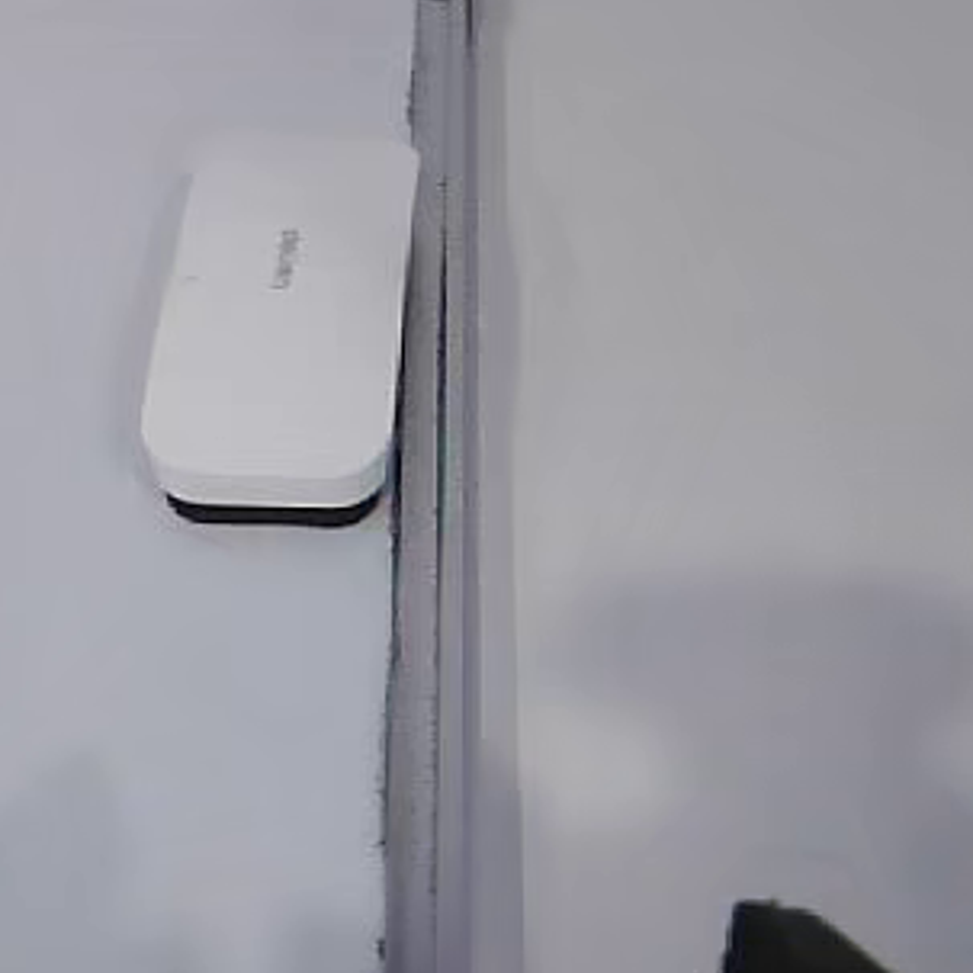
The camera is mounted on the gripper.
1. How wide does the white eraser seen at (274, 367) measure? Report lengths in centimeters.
It's about 6.0cm across.
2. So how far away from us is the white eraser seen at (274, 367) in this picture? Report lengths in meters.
About 0.381m.
